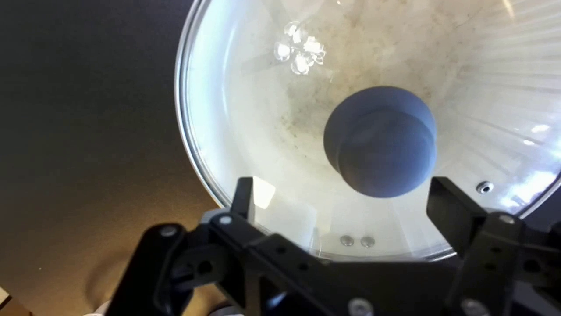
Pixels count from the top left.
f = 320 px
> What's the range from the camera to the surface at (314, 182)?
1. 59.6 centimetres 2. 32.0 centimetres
2
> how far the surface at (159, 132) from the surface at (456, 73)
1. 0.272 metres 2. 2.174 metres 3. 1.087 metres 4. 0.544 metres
1
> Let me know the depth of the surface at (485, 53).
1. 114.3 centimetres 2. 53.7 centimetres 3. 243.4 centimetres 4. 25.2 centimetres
4
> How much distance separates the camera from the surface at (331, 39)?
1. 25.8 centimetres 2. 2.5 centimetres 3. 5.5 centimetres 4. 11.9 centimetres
1
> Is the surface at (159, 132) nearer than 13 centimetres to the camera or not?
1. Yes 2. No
2
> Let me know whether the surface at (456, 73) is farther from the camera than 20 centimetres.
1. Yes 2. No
1
